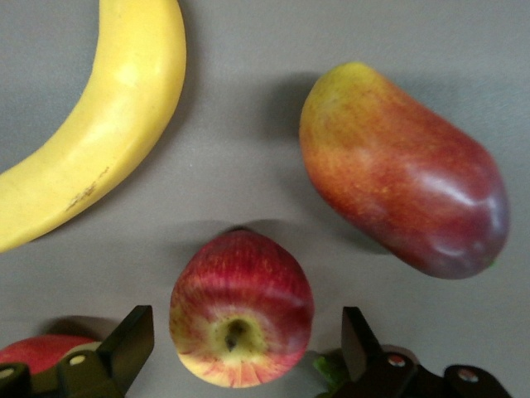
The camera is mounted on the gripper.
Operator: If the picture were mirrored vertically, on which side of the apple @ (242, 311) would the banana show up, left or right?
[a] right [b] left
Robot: b
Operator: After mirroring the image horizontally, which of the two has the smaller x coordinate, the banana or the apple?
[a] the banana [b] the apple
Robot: b
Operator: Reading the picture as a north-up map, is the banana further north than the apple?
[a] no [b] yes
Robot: b
